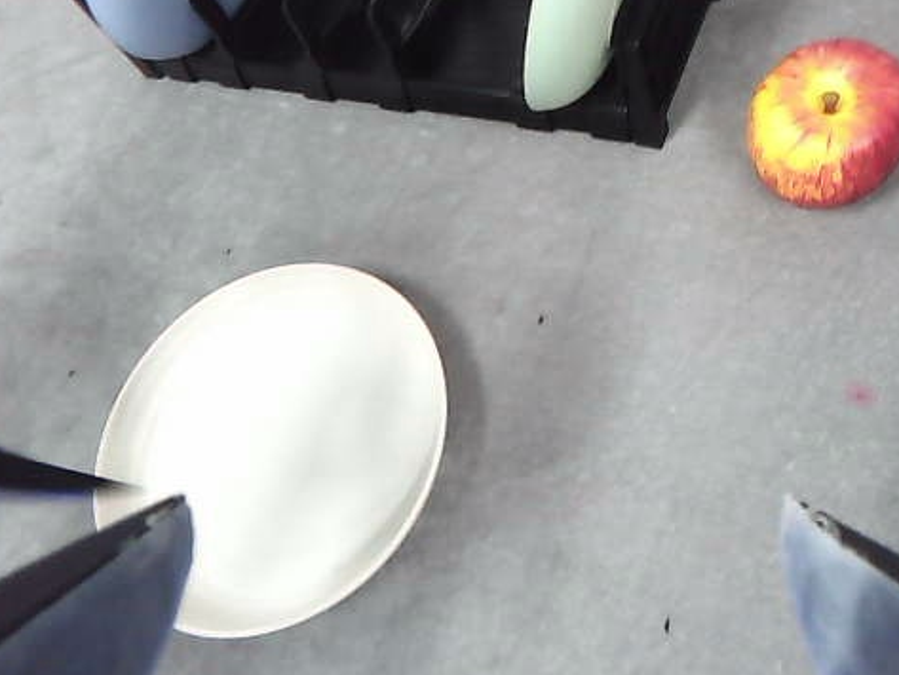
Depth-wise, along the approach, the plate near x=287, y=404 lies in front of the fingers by 31.5 cm.
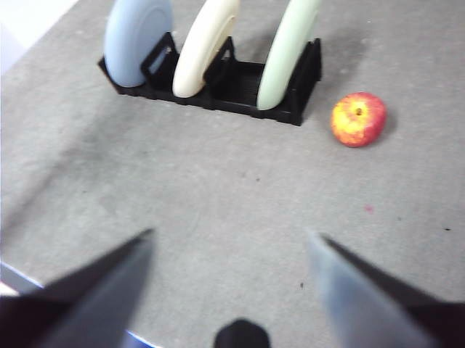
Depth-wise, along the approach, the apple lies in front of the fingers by 32.2 cm.
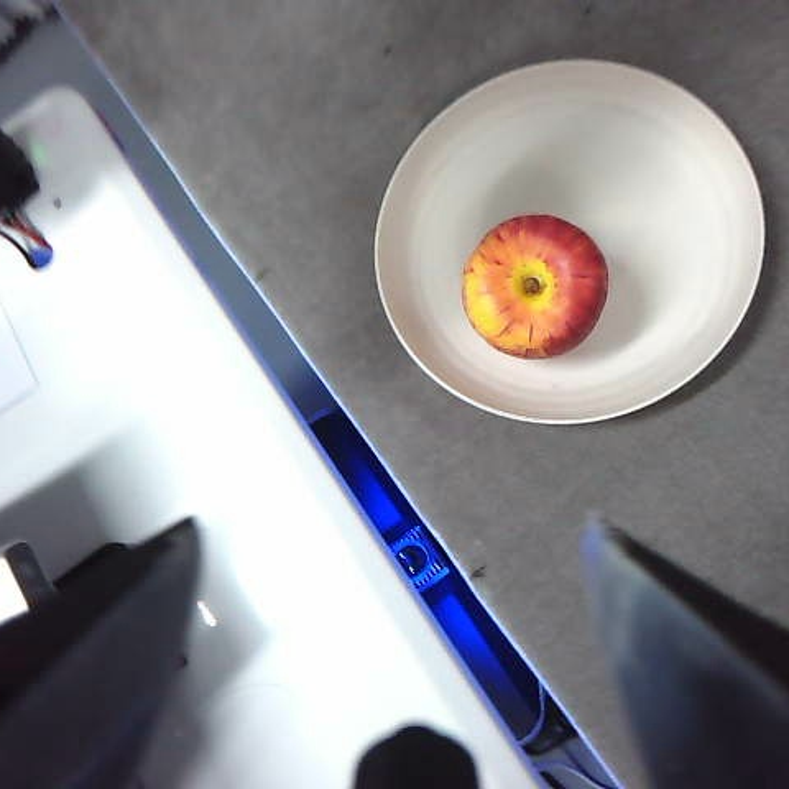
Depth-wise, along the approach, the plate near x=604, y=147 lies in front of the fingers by 31.8 cm.
